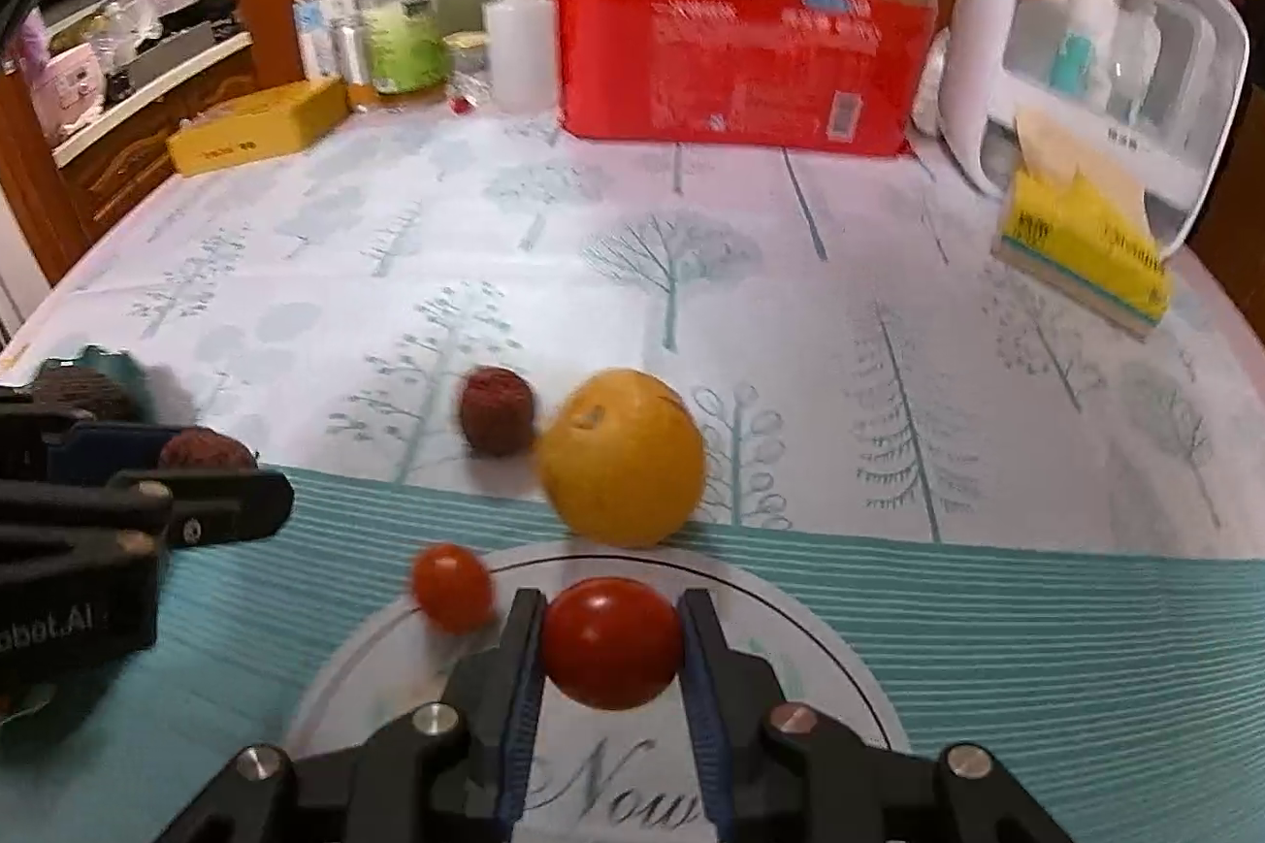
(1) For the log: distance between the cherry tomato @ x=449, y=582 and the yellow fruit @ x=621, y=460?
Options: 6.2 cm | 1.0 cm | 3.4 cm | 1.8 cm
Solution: 6.2 cm
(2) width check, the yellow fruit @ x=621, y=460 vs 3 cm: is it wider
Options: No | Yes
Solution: Yes
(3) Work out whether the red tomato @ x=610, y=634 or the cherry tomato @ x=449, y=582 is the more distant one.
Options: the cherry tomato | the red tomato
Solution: the cherry tomato
